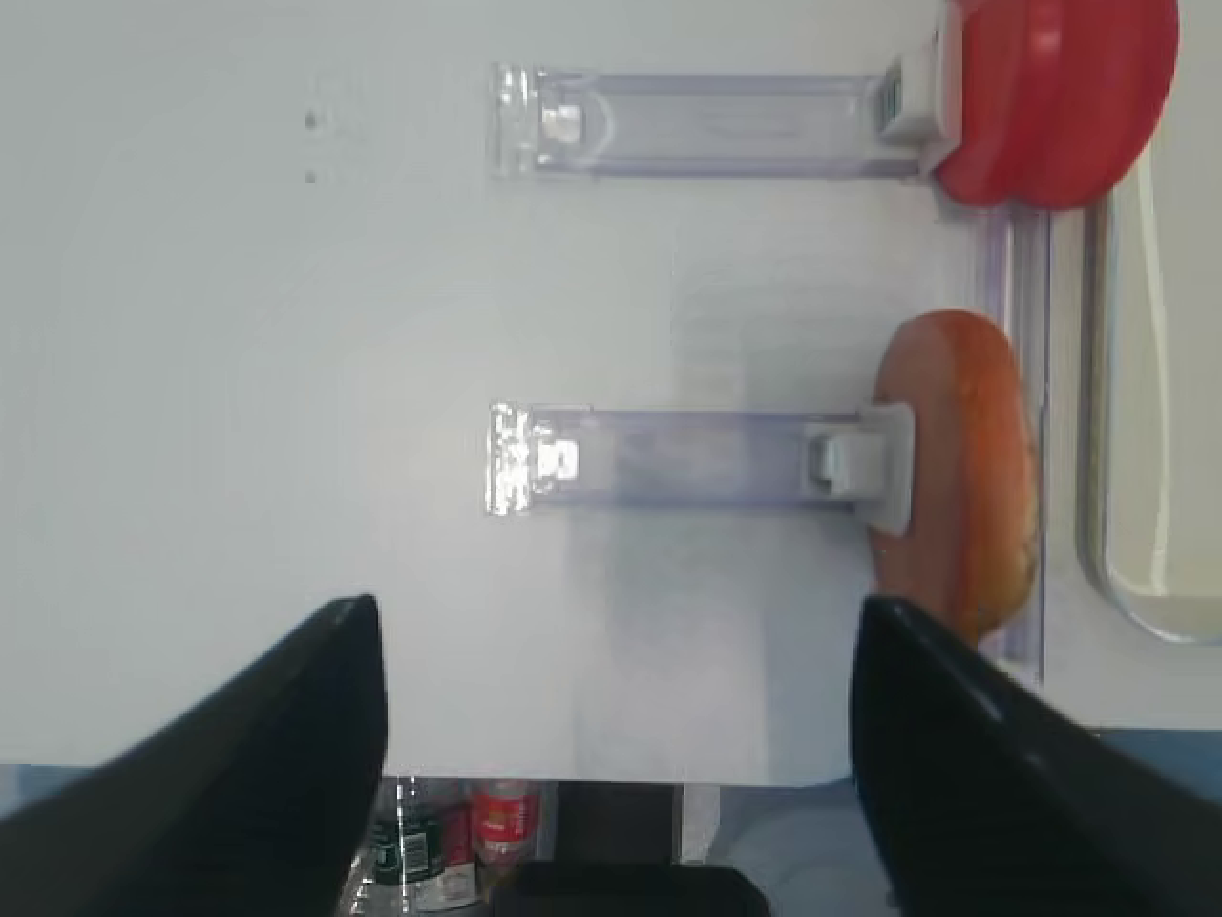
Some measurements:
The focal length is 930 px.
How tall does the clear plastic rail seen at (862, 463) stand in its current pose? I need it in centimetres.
Approx. 5.3 centimetres
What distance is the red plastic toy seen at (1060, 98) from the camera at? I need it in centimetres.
Approx. 24.7 centimetres
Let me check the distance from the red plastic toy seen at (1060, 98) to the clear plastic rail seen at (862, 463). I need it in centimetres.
Approx. 11.0 centimetres
